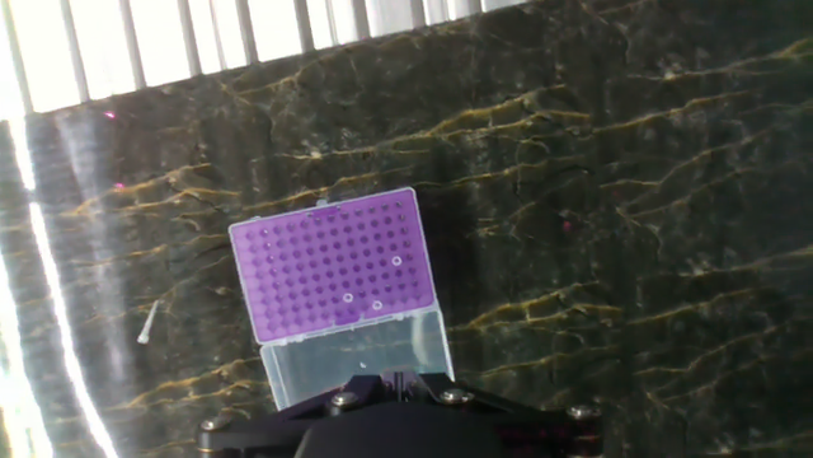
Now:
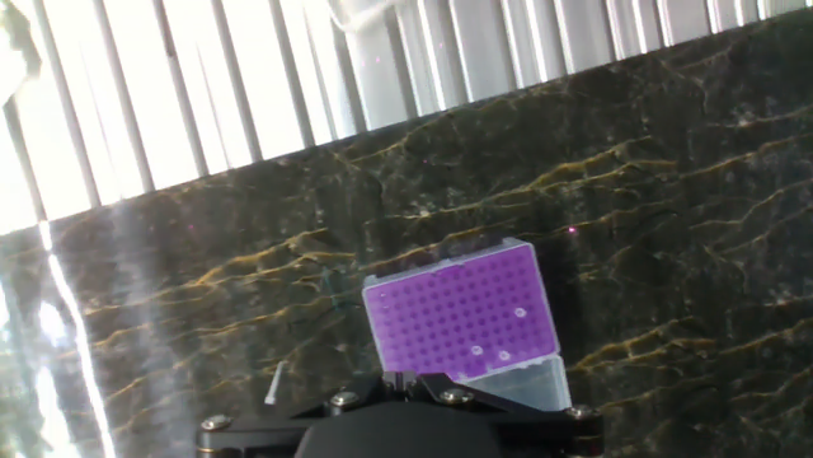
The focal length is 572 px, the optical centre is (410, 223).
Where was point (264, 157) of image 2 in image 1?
[148, 83]
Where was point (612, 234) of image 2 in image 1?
[516, 189]
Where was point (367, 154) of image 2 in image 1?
[257, 87]
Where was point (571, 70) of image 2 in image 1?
[483, 9]
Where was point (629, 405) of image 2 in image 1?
[524, 370]
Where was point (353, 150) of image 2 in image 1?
[242, 82]
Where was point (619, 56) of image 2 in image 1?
out of view
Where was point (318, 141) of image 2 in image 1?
[205, 70]
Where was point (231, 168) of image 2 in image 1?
[114, 94]
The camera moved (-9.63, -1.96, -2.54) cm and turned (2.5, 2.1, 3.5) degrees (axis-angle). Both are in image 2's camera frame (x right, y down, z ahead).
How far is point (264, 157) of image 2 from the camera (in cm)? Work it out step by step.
Match in image 1: (148, 83)
Lens distortion: small
Without the rotation = (148, 83) rotated by (-2.5, -2.1, -3.5) degrees = (117, 124)
Parallax in x = 117 - 264 = -147 px
Pixels from centre = 117 - 410 = -293 px
Depth = (focal length * move right - pixels from centre * move ahead) / parallax = (572 * (-9.63) - (-293) * (-2.54)) / (-147) = (-5508.36 - 744.22) / (-147) = -6252.58 / (-147) = 42.5 cm
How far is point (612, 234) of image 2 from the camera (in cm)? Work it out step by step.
Match in image 1: (516, 189)
Lens distortion: small
Without the rotation = (516, 189) rotated by (-2.5, -2.1, -3.5) degrees = (493, 208)
Parallax in x = 493 - 612 = -119 px
Pixels from centre = 493 - 410 = 83 px
Depth = (focal length * move right - pixels from centre * move ahead) / parallax = (572 * (-9.63) - 83 * (-2.54)) / (-119) = (-5508.36 - (-210.82)) / (-119) = -5297.54 / (-119) = 44.5 cm
